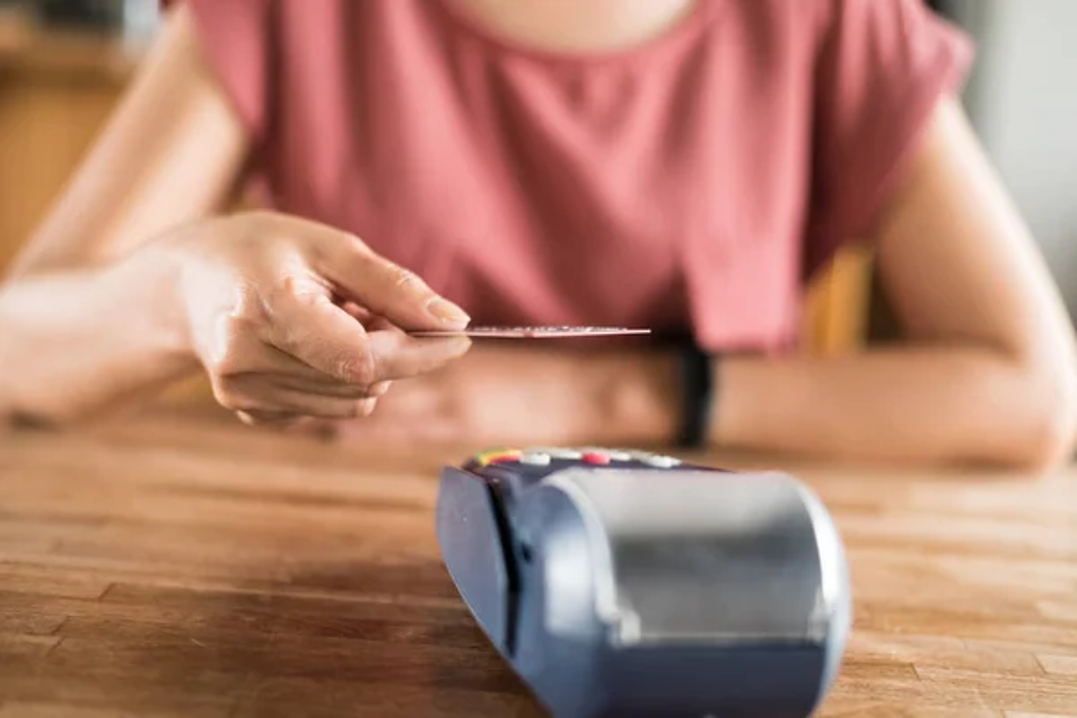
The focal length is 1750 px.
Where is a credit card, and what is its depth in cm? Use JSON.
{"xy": [532, 332], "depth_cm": 56.7}
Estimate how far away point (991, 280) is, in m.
0.933
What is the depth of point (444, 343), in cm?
60.9
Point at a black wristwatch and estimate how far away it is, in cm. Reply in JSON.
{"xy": [695, 395], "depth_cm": 88.3}
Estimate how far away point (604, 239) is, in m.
0.946
